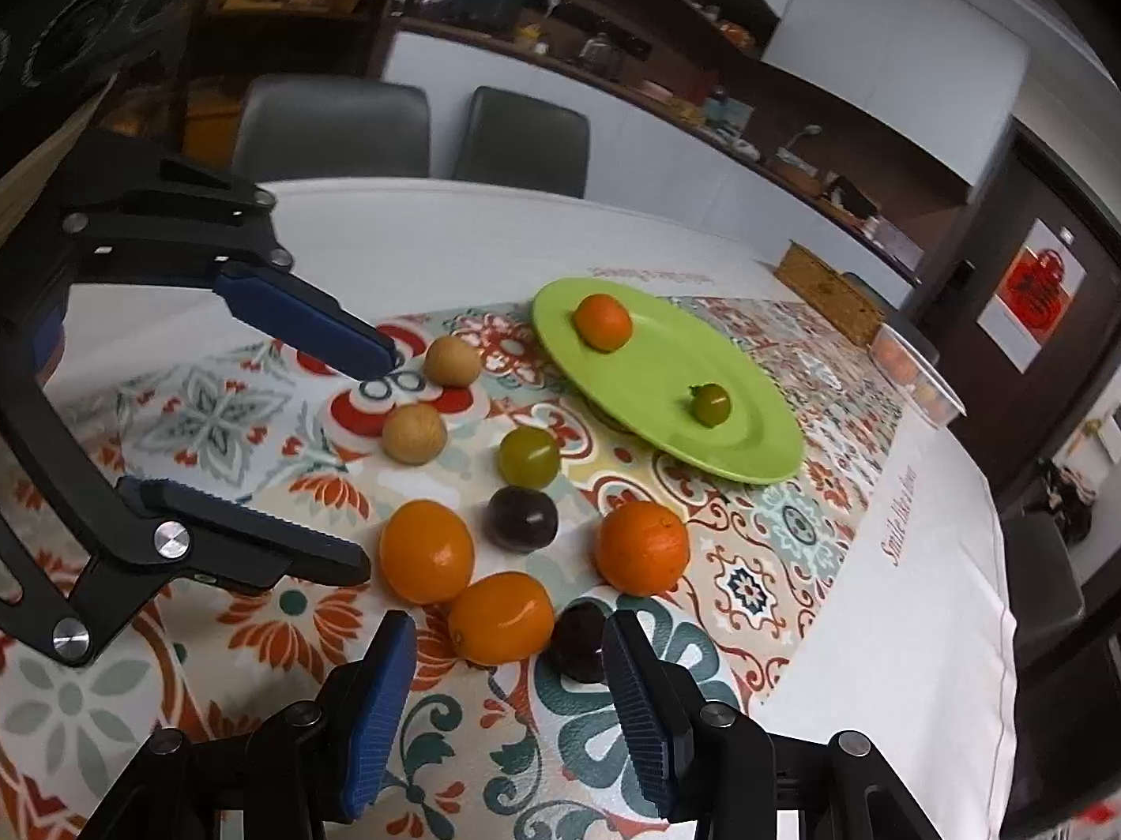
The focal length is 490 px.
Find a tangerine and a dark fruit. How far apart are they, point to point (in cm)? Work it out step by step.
Tangerine: pixel (641, 543), depth ≈ 18.2 cm
Dark fruit: pixel (522, 521), depth ≈ 18.4 cm
Offset across the image ≈ 4.6 cm
Depth offset = 18.4 - 18.2 = 0.2 cm
Distance = √(offset across the image² + depth offset²) = √(4.6² + 0.2²) = 4.6 cm
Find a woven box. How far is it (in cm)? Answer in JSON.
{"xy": [803, 272], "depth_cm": 82.9}
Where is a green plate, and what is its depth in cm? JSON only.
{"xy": [641, 382], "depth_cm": 31.3}
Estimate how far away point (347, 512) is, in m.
0.182
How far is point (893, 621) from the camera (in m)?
0.253
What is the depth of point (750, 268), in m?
0.818
